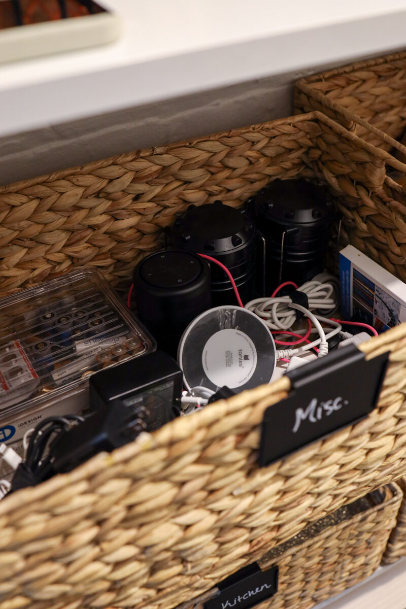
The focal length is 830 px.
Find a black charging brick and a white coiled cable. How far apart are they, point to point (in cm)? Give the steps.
Black charging brick: pixel (141, 388), depth: about 74.1 cm
White coiled cable: pixel (288, 314), depth: about 91.5 cm
Difference across the image: about 16.3 cm
Depth difference = 91.5 - 74.1 = 17.4 cm
Distance = sqrt(difference across the image^2 + depth difference^2) = sqrt(16.3^2 + 17.4^2) = 23.8 cm
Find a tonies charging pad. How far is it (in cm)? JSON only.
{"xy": [226, 350], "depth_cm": 84.5}
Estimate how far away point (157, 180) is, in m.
0.903
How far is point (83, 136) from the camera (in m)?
0.907
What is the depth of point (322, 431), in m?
0.692
